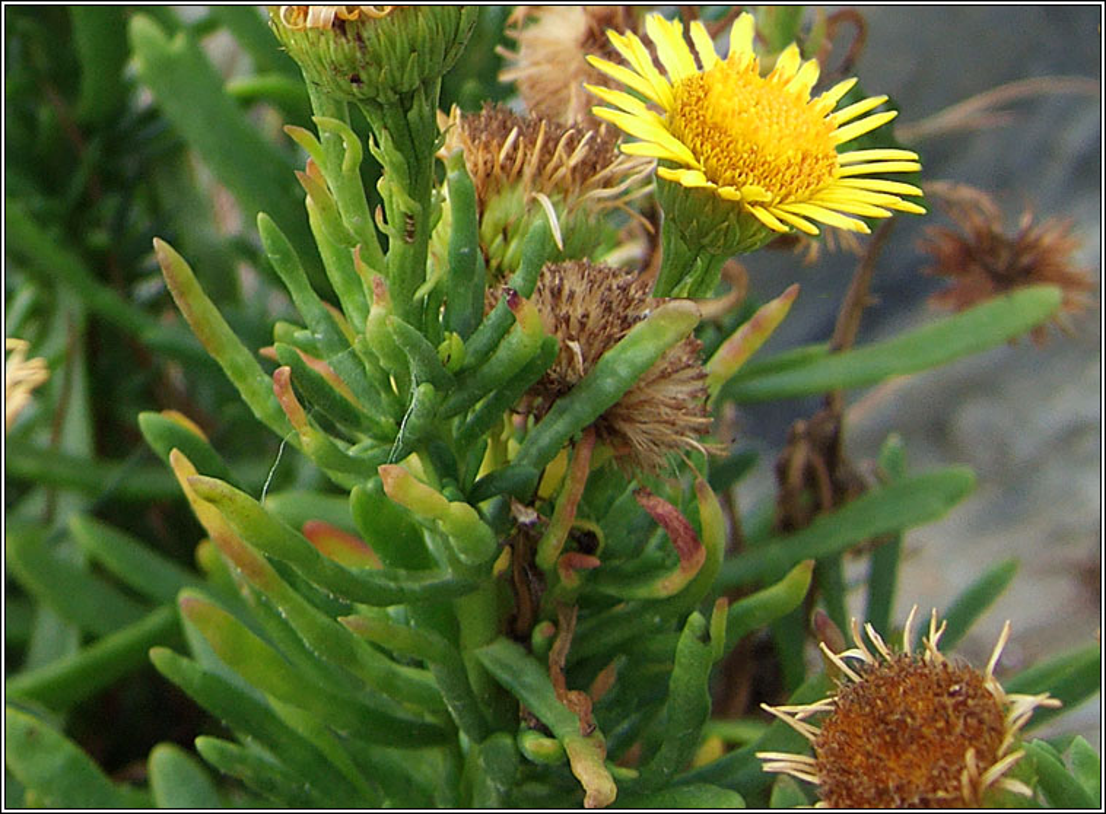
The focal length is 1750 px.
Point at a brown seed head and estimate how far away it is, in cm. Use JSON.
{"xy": [598, 330], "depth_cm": 13.0}
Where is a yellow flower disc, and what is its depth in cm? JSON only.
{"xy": [753, 130], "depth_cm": 12.8}
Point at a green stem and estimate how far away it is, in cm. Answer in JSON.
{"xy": [409, 188], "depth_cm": 12.2}
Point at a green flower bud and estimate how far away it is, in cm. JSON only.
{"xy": [374, 45], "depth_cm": 11.5}
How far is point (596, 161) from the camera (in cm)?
14.1
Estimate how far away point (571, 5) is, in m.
0.169
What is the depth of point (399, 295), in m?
0.126
